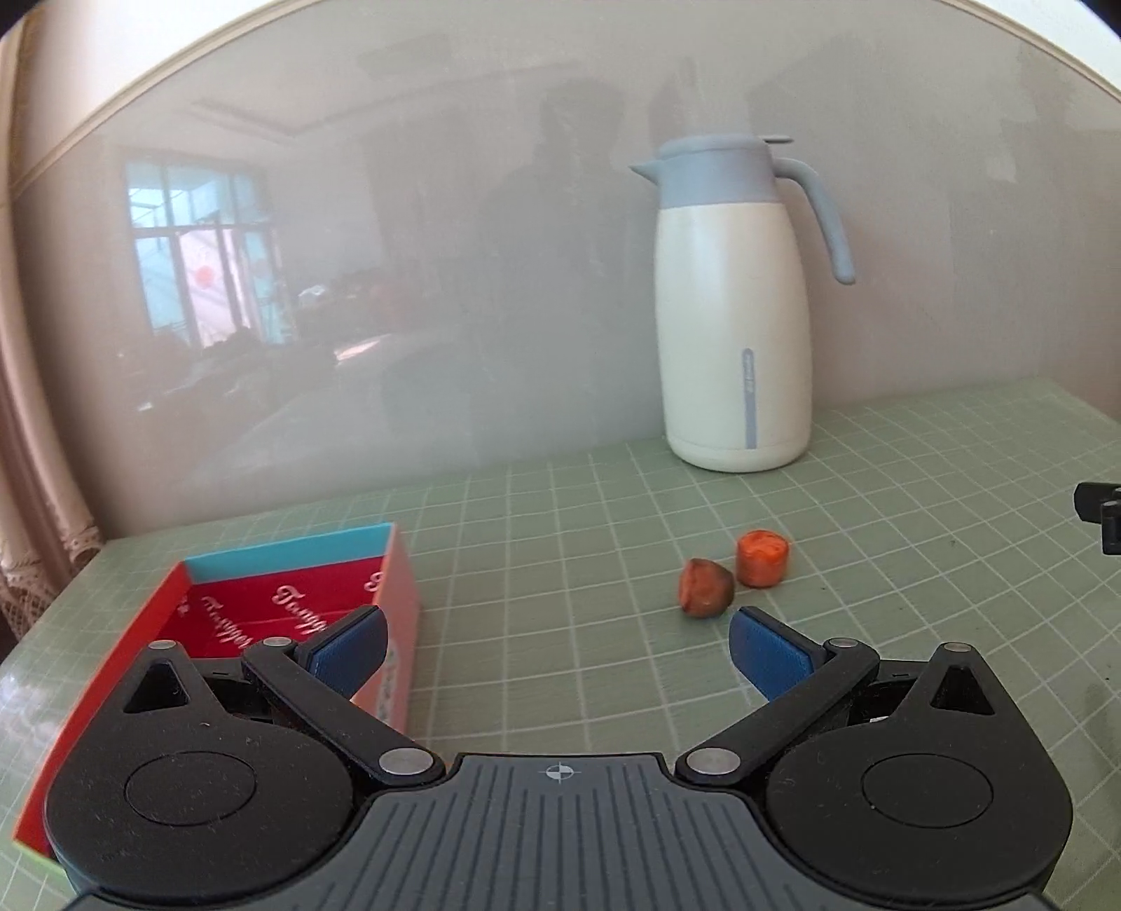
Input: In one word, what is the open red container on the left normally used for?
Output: Storage
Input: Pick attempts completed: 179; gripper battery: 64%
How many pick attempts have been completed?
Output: 179 pick attempts have been completed.
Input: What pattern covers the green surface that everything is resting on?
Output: It has a grid of pale lines forming squares.
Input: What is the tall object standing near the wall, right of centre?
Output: It is a cream-coloured jug with a grey-blue lid and handle.
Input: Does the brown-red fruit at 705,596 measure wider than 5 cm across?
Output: No
